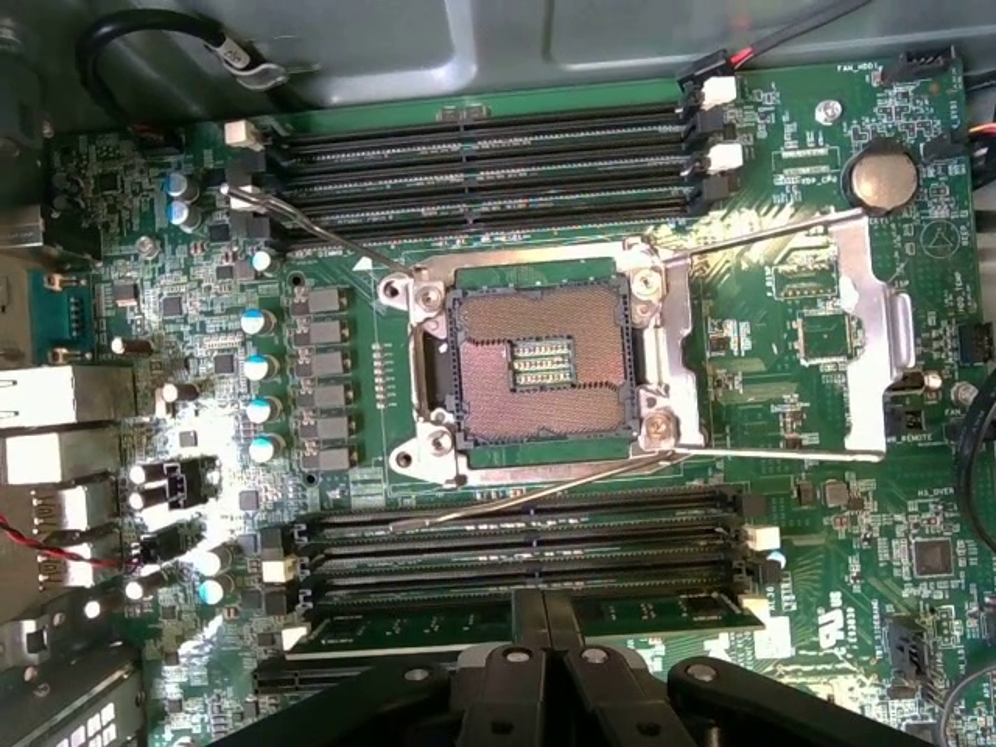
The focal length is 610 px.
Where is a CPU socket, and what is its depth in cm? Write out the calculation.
Position in the image: (551, 374)
Endpoints: (412, 374), (680, 353)
Apparent span = √((680 − 412)² + (374 − 353)²) = 269 px
Real span ≈ 8.4 cm
Depth = focal length × real span ÷ apparent span = 610 × 8.4 ÷ 269 = 19.0 cm
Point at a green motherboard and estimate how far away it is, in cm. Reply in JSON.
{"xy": [876, 553], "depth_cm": 19.6}
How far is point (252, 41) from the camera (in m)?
0.173
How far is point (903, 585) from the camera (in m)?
0.195
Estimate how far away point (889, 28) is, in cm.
18.3
